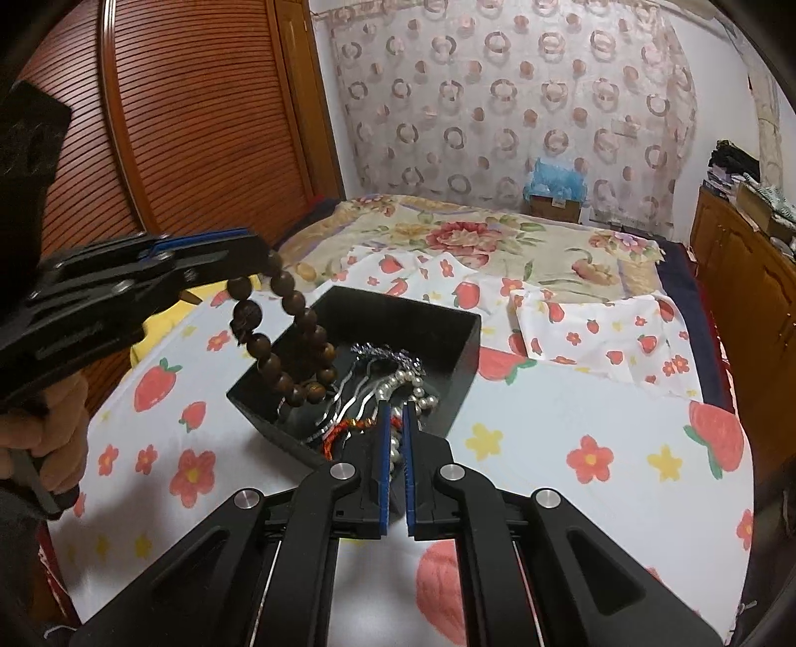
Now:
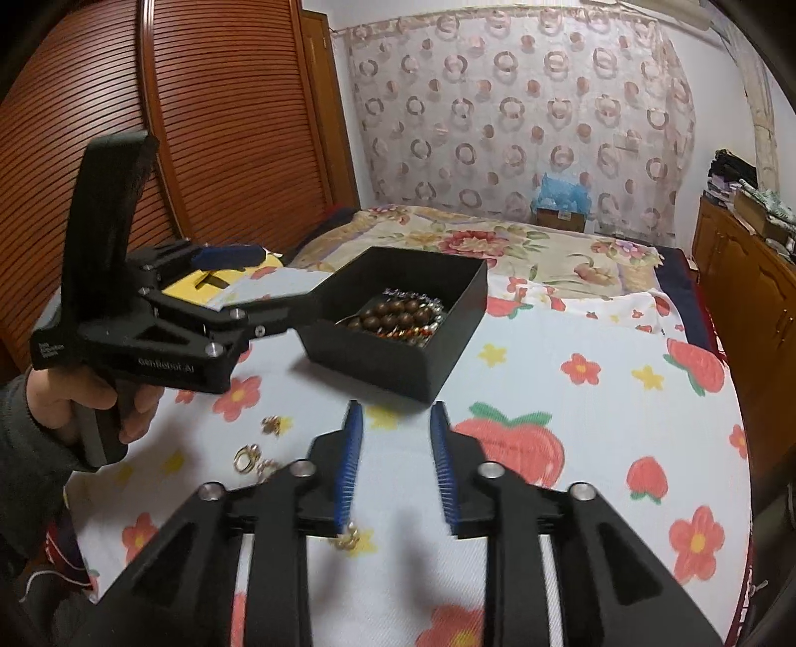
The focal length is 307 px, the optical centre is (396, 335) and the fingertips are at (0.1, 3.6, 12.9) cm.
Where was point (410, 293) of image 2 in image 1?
[385, 350]
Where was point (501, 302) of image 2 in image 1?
[497, 357]
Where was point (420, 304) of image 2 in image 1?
[395, 372]
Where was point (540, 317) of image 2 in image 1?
[543, 378]
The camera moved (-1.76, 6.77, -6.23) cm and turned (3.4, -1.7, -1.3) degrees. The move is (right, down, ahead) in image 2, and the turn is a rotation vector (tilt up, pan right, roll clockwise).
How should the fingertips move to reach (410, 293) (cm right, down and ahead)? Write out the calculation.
In image 1: (385, 350)
Lens distortion: small
Corrected for the turn = (385, 350) rotated by (-3.4, 1.7, 1.3) degrees = (394, 368)
Disparity in y = 368 - 293 = 75 px
Pixels from centre = 368 - 335 = 33 px
Depth = (focal length × move down - pixels from centre × move ahead) / disparity = (307 × 6.77 - 33 × (-6.23)) / 75 = (2078.39 - (-205.59)) / 75 = 2283.98 / 75 = 30.5 cm
Right of the camera = (x - centre x) × depth / focal length = (410 - 396) × 30.5 / 307 = 1.4 cm
Down from the camera = (y - centre y) × depth / focal length = (293 - 335) × 30.5 / 307 = -4.2 cm
From the fingertips = (right, down, depth) - fingertips = (1.4, -4.2, 30.5) - (0.1, 3.6, 12.9) = (1.3, -7.8, 17.6) cm
Between the fingers? no
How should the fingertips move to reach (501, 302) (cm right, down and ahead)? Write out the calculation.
In image 1: (497, 357)
Lens distortion: small
Corrected for the turn = (497, 357) rotated by (-3.4, 1.7, 1.3) degrees = (507, 378)
Disparity in y = 378 - 302 = 76 px
Pixels from centre = 378 - 335 = 43 px
Depth = (focal length × move down - pixels from centre × move ahead) / disparity = (307 × 6.77 - 43 × (-6.23)) / 76 = (2078.39 - (-267.89)) / 76 = 2346.28 / 76 = 30.9 cm
Right of the camera ≈ 11.0 cm
Down from the camera ≈ -3.4 cm
From the fingertips = (right, down, depth) - fingertips = (11.0, -3.4, 30.9) - (0.1, 3.6, 12.9) = (10.9, -7.0, 18.0) cm
Between the fingers? no
